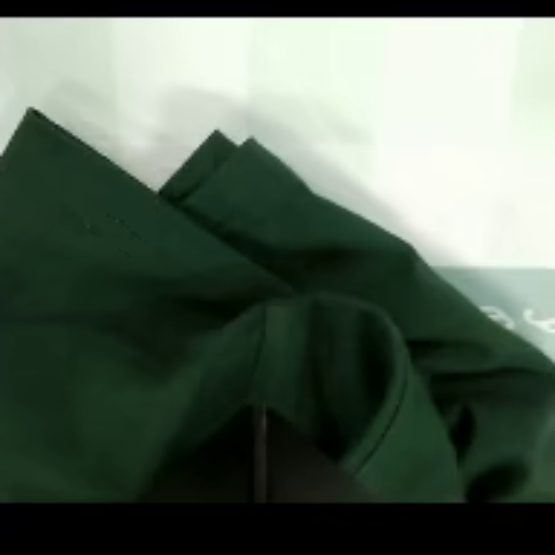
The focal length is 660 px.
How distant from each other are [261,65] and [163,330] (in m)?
0.093

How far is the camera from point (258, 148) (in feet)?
0.731

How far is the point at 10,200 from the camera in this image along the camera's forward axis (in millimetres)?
215

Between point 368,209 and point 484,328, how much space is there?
0.056m

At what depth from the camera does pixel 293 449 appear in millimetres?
159

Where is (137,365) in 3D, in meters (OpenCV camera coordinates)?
(-0.048, 0.030, 0.223)

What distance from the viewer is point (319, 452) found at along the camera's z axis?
0.520ft

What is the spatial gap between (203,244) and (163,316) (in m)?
0.030

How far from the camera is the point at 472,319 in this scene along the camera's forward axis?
0.224 m

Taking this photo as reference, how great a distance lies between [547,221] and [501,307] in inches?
1.37

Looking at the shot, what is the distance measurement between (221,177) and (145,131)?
3.4 centimetres

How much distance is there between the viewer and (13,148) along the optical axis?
22.3cm

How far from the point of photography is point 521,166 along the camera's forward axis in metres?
0.231

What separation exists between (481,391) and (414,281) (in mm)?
46

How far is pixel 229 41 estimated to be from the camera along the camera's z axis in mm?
213

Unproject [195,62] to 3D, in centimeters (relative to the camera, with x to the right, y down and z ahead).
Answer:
(-2.7, -7.0, 21.5)

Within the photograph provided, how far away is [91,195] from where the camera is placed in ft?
0.695

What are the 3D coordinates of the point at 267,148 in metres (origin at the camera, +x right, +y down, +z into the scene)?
(-0.004, -0.044, 0.227)
